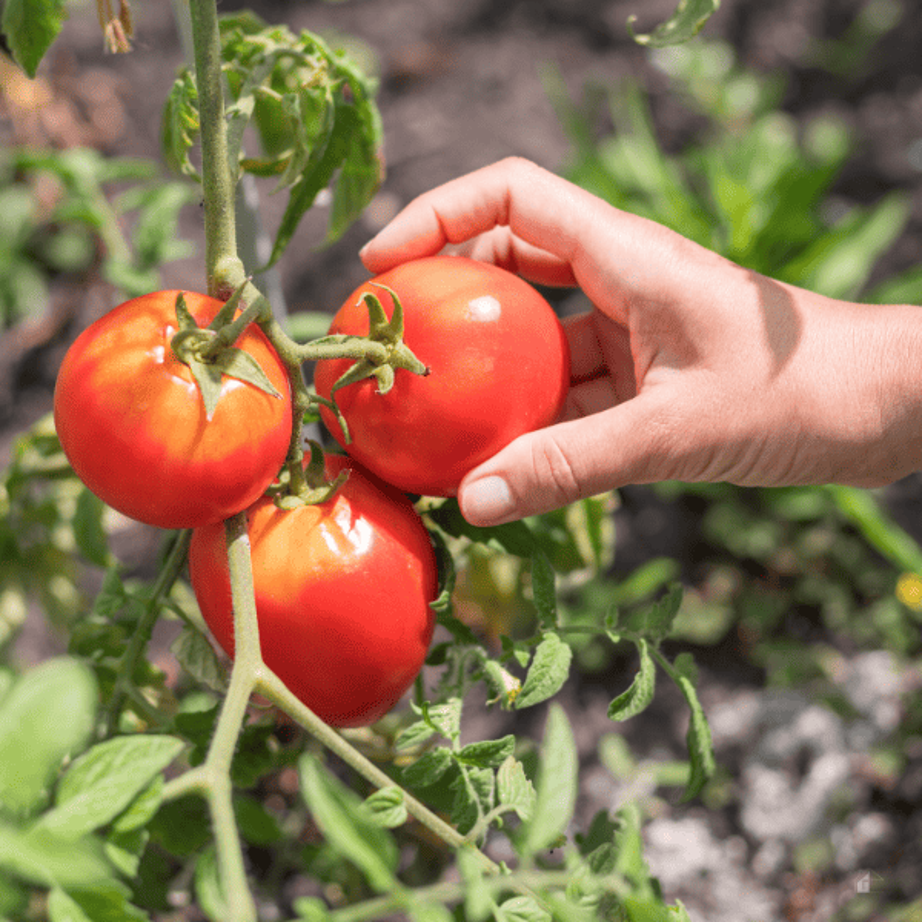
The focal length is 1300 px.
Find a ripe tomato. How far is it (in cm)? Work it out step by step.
Position in the image: (331, 595)
Edges: (254, 506), (407, 687)
Size in pixels = sqrt((407 - 254)^2 + (687 - 506)^2) = 237 px
Actual size ≈ 6.9 cm
Depth = focal length * actual size / size in pixels = 1300 * 6.9 / 237 = 37.8 cm
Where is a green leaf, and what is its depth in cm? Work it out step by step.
Position in the image: (695, 729)
Edges: (686, 653), (699, 792)
Size in pixels = sqrt((699 - 686)^2 + (792 - 653)^2) = 140 px
Actual size ≈ 4.2 cm
Depth = focal length * actual size / size in pixels = 1300 * 4.2 / 140 = 39.0 cm
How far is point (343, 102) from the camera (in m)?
0.405
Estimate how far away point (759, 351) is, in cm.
42.1
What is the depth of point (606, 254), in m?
0.434
